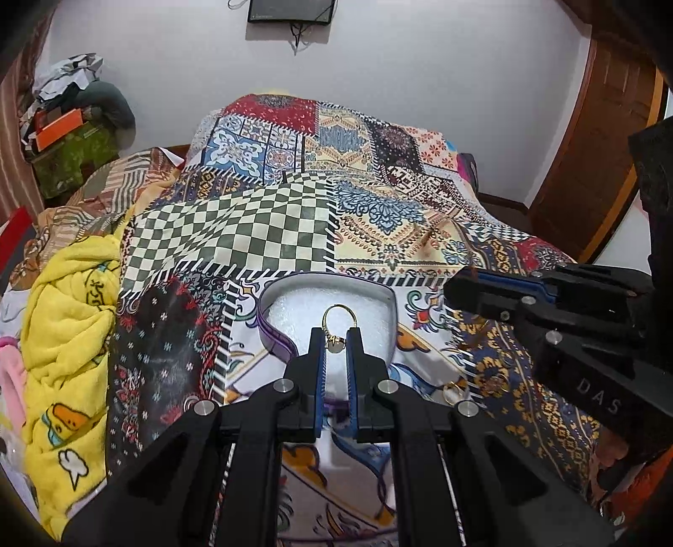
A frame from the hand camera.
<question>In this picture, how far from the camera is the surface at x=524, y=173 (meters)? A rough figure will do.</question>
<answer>1.58 meters</answer>
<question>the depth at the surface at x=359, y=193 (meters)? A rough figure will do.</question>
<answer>0.31 meters</answer>
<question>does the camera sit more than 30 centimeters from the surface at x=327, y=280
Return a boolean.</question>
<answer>false</answer>
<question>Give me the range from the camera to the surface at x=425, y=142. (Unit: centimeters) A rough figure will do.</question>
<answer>66 centimeters</answer>
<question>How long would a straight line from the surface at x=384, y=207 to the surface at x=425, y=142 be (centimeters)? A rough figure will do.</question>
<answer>53 centimeters</answer>
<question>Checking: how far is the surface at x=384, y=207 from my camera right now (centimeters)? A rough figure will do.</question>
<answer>28 centimeters</answer>
